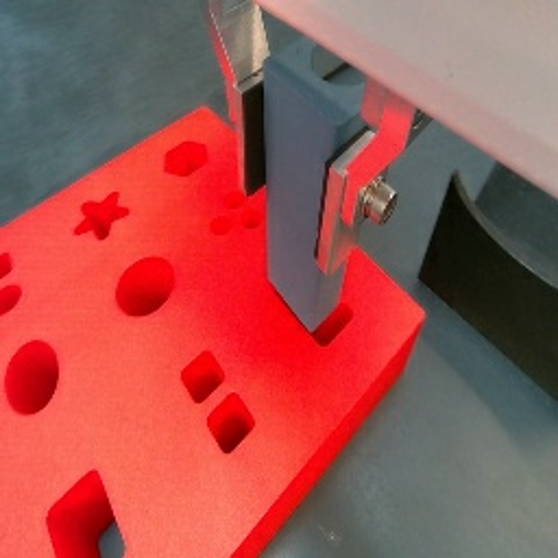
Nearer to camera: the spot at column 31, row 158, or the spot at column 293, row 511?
the spot at column 293, row 511
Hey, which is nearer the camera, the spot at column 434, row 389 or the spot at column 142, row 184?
the spot at column 434, row 389
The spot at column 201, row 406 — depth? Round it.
approximately 0.17 m
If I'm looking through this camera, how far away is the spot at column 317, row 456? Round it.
approximately 0.16 m
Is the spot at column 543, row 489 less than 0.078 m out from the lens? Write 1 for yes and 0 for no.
0
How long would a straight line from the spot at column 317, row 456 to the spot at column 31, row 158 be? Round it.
approximately 0.28 m
